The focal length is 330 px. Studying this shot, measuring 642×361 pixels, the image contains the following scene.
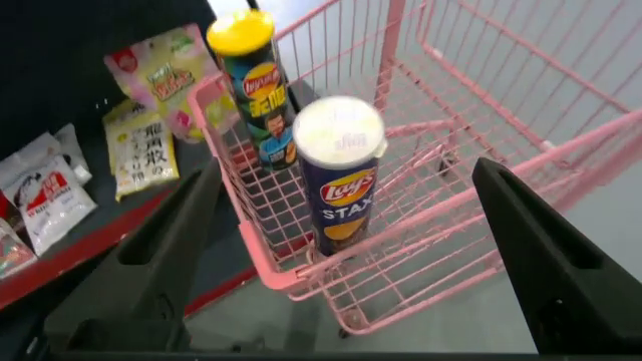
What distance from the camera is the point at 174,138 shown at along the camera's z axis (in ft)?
2.31

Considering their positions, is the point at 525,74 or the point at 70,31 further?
the point at 525,74

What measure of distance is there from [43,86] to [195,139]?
0.34m

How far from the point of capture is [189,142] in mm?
689

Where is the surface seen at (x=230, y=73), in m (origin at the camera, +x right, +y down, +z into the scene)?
(-0.091, -0.116, 0.349)

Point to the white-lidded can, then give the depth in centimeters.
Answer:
[341,181], 25.4 centimeters

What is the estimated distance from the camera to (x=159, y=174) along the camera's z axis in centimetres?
65.1

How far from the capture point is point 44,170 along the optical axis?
681 mm

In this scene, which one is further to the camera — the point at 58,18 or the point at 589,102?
the point at 589,102

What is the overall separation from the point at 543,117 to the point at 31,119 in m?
1.45

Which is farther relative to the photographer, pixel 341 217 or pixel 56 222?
pixel 56 222

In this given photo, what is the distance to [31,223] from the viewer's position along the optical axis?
0.65 m

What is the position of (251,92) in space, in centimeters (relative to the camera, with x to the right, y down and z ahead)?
(-7.3, -10.2, 36.9)

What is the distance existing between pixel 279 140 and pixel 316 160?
8.50 inches

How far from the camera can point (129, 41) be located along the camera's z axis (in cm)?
69.4

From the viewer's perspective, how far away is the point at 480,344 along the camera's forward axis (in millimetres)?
861

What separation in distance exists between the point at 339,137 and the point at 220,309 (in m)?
0.95

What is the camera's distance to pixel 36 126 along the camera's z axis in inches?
29.19
